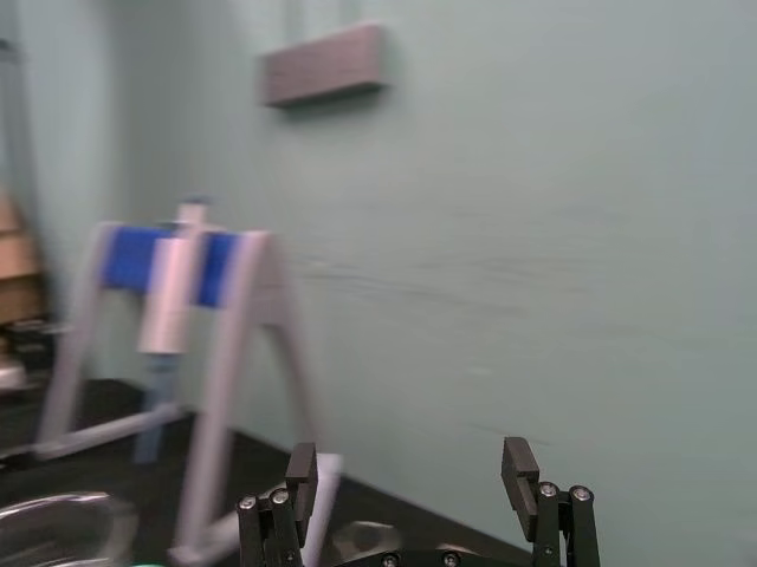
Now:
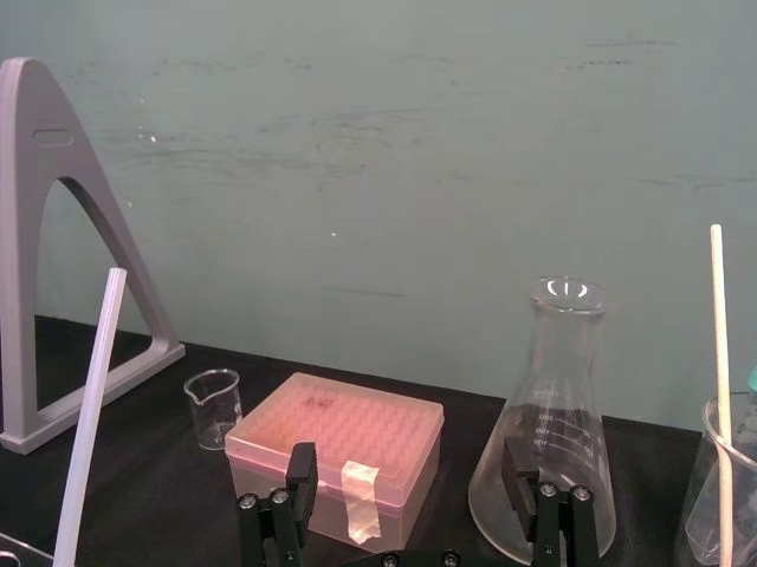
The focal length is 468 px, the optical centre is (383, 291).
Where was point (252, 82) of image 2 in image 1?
[415, 223]
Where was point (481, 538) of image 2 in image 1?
out of view
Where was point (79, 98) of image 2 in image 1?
[268, 228]
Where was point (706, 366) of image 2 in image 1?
out of view
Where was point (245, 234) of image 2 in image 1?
[391, 357]
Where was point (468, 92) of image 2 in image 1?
[631, 246]
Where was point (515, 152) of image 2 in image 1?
[683, 308]
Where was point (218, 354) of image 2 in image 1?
[365, 488]
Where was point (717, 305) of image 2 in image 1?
out of view
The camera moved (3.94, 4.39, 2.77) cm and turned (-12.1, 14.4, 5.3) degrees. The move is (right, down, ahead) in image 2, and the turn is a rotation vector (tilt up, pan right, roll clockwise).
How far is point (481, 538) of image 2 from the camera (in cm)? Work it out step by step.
Same point in image 1: out of view, so can't triangulate
Depth by eye ≈ 27.4 cm
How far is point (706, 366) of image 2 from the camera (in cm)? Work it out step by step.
Same point in image 1: out of view, so can't triangulate
Depth by eye ≈ 58.8 cm
